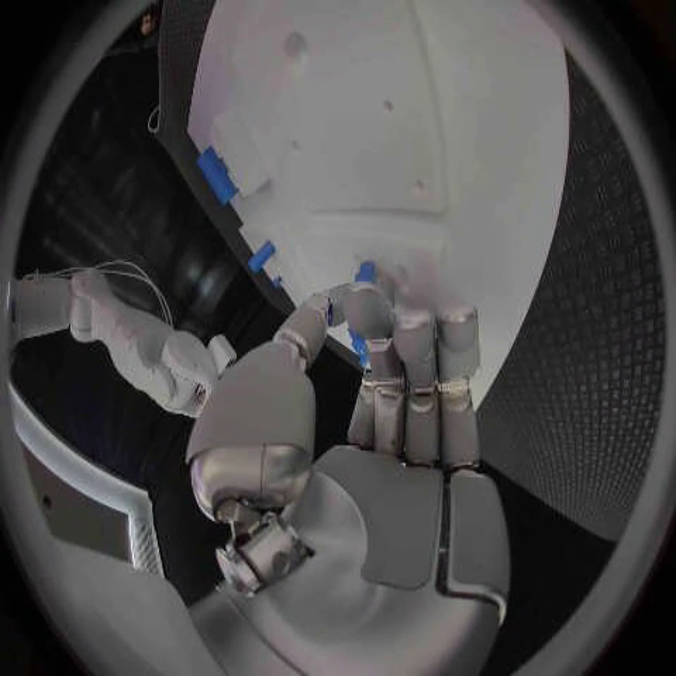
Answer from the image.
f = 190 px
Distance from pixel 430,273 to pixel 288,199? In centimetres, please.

~13.5 centimetres

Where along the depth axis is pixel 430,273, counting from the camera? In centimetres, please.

10.3 centimetres, roughly.

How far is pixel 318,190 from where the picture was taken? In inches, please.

Maybe 4.6 inches.

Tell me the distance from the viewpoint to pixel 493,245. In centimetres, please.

The depth is 7.0 centimetres.

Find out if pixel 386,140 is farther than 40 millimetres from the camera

yes

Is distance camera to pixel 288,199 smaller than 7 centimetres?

no

